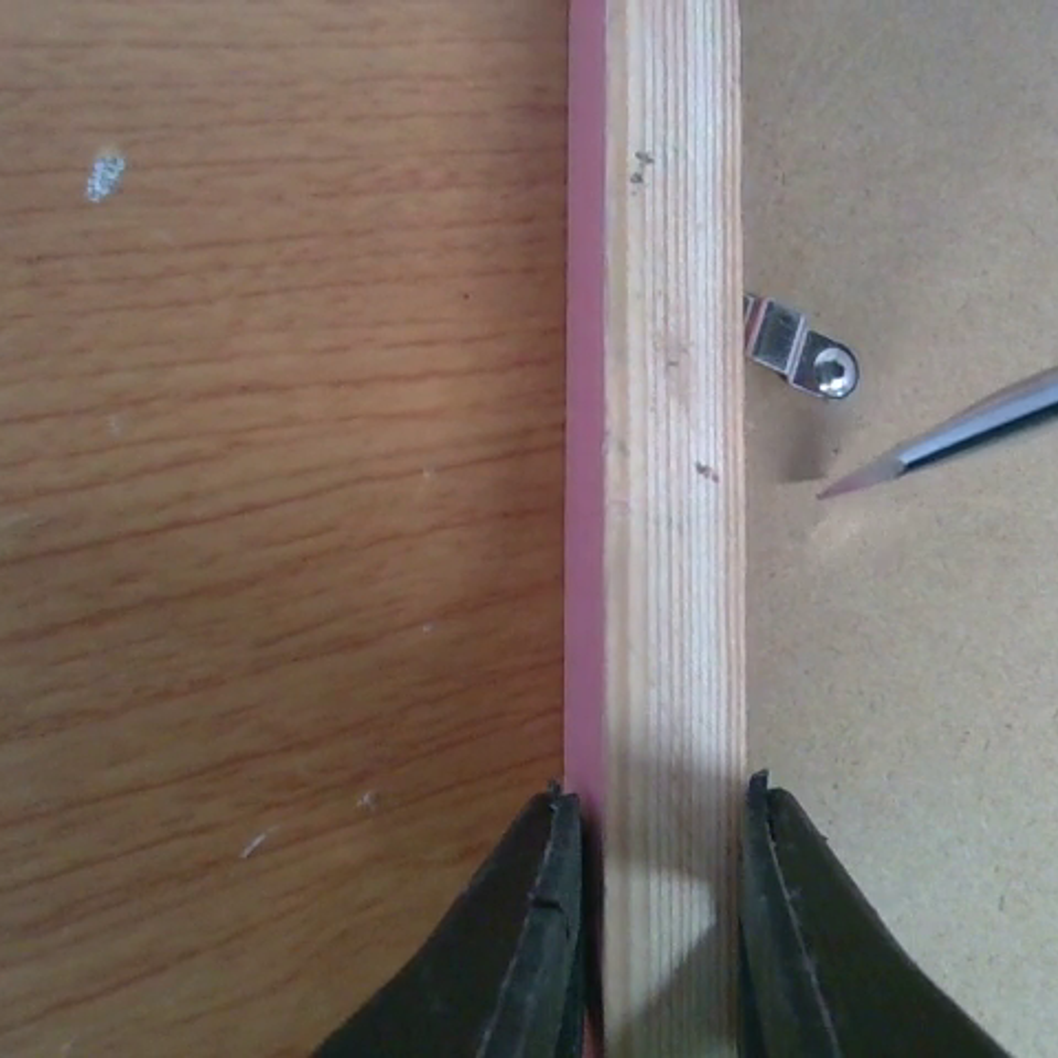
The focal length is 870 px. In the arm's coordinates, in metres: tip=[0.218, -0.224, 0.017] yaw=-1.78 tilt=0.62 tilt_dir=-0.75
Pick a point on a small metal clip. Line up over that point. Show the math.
Small metal clip: pixel (812, 362)
Going straight down, the gripper lands at: (657, 847)
Offset right in the image ≈ 0.021 m
Offset up in the image ≈ 0.057 m
Image right, in the arm's axes = (cos(yaw), sin(yaw)) = (cos(-1.78), sin(-1.78)) = (-0.208, -0.978)
Image up, in the arm's axes = (-sin(yaw), cos(yaw)) = (0.978, -0.208)
Move = offset right · image right + offset up · image up = 0.021 · (-0.208, -0.978) + 0.057 · (0.978, -0.208) = (0.051, -0.032) m
New position = tip + move = (0.218, -0.224) + (0.051, -0.032) = (0.269, -0.256) m
Length of the move = √(0.051² + (-0.032)²) = 0.060 m
Lined up already (within 0.02 m)? 0.060 ≥ 0.02, so no
